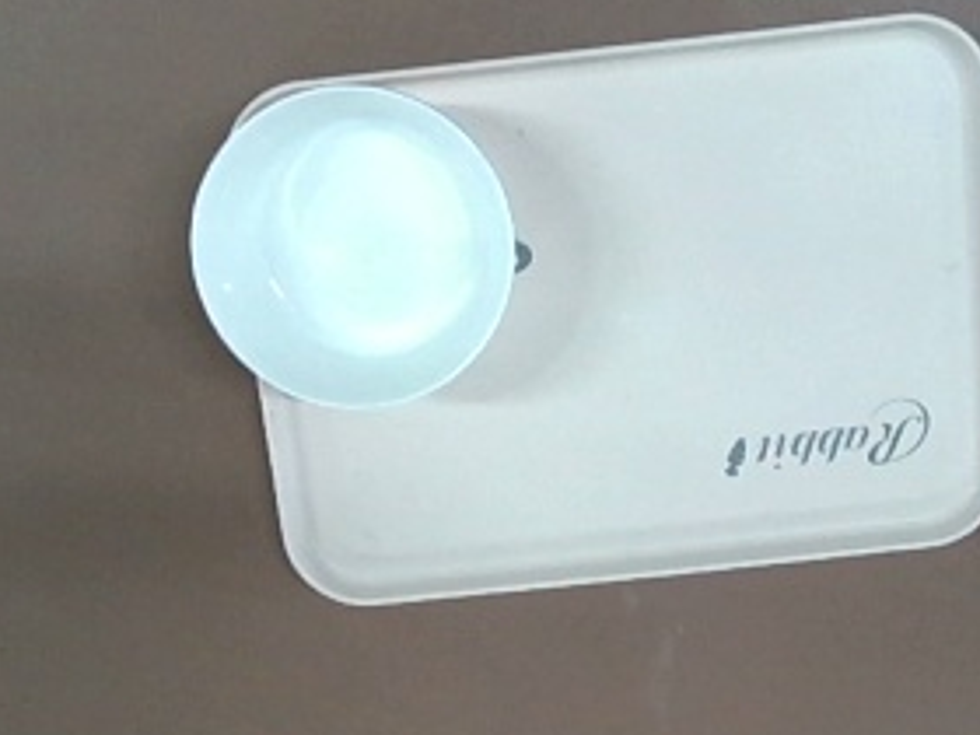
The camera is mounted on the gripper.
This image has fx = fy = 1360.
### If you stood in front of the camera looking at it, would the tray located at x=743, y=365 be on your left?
yes

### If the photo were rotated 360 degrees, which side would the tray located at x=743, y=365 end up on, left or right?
right

